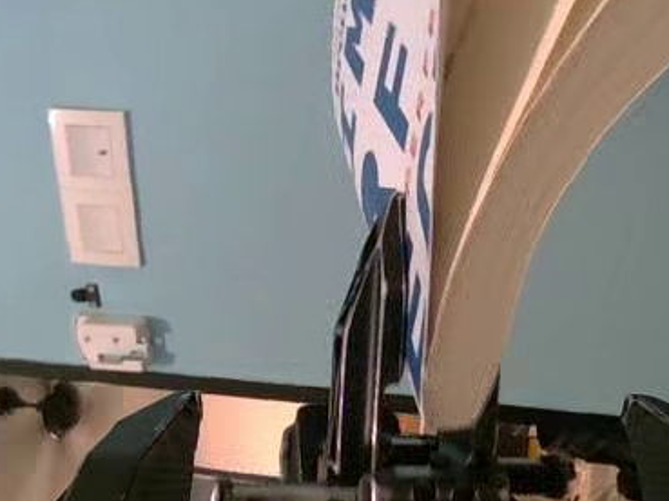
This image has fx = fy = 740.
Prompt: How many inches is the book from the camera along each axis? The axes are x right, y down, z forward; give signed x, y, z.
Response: (1.1, -1.4, 3.7)

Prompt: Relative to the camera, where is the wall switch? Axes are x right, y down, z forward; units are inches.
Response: (-10.5, -7.2, 29.2)

